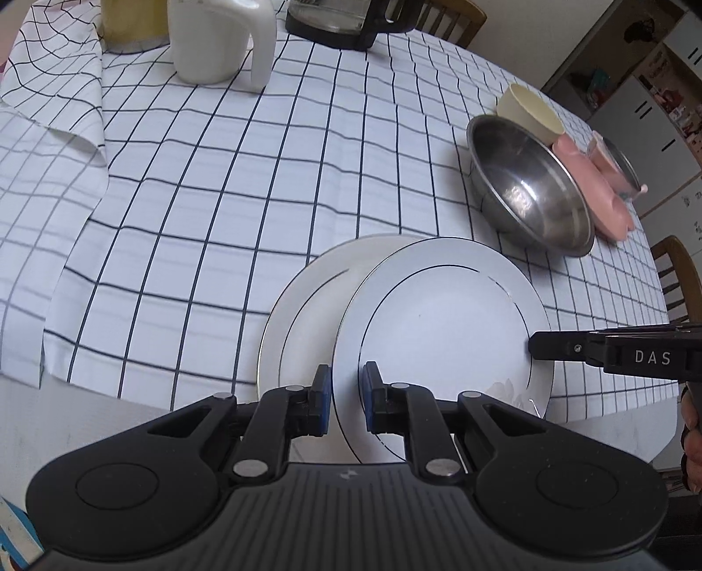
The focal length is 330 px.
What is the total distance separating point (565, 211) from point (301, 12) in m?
0.437

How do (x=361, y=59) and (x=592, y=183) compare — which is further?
(x=592, y=183)

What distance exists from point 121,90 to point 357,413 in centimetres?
40.1

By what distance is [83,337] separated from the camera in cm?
16.6

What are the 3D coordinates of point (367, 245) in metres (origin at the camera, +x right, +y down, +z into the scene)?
(0.013, -0.031, 0.220)

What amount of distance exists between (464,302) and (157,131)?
0.301 m

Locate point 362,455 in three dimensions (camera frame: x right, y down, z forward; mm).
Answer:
(7, 82, 151)

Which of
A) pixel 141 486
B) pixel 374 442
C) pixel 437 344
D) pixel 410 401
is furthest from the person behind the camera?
pixel 437 344

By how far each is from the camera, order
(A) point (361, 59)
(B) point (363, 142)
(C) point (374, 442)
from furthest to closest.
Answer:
(A) point (361, 59) → (B) point (363, 142) → (C) point (374, 442)

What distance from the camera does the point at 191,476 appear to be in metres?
0.052

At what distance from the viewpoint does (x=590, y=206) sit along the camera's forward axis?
0.418 m

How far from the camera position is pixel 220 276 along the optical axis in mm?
217

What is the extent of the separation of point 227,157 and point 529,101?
474 mm

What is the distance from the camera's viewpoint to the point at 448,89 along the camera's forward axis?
1.340 feet

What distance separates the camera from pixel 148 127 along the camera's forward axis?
24.3 centimetres

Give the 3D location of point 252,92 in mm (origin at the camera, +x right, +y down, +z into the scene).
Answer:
(-103, -213, 294)

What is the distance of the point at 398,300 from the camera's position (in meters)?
0.178

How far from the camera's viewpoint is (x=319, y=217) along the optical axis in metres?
0.256

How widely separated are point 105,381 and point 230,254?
12.7 centimetres

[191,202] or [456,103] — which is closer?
[191,202]

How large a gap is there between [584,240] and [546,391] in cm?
19.8

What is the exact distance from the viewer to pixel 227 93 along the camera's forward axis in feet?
0.931
